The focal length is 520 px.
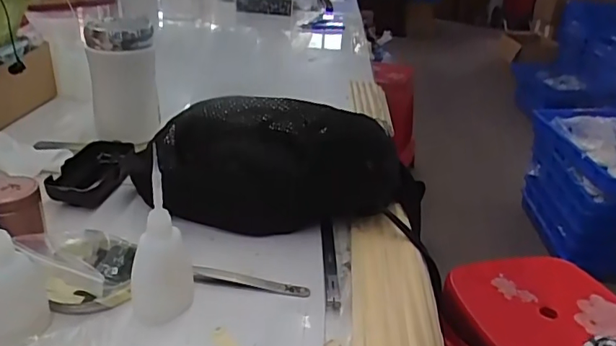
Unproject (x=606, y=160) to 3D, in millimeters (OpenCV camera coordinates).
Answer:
(1005, -42, 1738)

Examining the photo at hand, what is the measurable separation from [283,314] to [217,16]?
1.450 m

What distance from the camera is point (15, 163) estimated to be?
55.4 centimetres

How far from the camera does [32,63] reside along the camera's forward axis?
27.24 inches

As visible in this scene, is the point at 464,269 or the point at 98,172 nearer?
the point at 98,172

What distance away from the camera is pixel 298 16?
5.213 feet

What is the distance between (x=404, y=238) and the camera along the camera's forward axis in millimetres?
472

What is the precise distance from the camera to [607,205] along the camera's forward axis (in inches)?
62.94

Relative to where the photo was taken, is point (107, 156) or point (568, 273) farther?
point (568, 273)

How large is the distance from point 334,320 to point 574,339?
637 millimetres

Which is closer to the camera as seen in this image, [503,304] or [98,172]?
[98,172]

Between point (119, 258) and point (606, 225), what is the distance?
1615 millimetres

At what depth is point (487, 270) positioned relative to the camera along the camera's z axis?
0.957 metres

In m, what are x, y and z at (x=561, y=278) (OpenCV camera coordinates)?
(0.463, 0.193, 0.944)

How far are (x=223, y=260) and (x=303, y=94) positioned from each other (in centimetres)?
79.6

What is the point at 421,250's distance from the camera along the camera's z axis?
1.549ft

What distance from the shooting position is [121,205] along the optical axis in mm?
514

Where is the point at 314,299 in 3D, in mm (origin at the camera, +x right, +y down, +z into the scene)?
(5, 97, 397)

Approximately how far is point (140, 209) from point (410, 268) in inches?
10.76

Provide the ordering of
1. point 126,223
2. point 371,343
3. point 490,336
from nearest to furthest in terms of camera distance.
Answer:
point 371,343, point 126,223, point 490,336

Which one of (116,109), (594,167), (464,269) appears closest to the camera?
(116,109)

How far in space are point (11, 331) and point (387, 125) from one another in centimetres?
56.5

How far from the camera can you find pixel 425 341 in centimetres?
36.7
